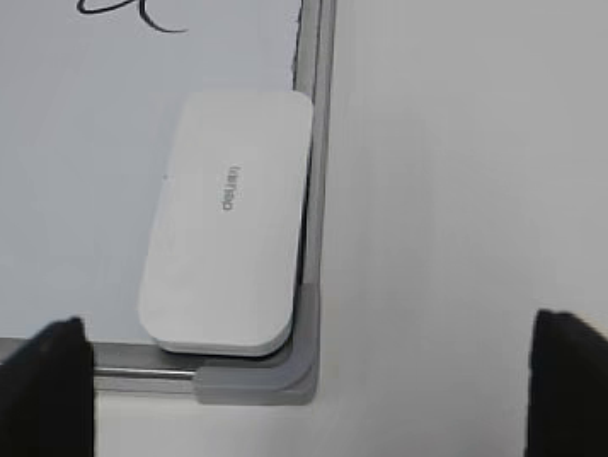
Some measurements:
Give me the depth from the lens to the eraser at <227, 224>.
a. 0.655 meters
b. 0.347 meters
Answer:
b.
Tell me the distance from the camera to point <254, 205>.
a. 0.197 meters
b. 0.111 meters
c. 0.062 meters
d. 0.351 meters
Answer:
d.
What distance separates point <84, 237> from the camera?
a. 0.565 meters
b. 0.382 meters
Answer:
b.
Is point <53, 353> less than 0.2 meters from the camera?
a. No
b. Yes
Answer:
b.
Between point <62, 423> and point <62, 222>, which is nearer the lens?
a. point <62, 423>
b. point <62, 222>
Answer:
a.
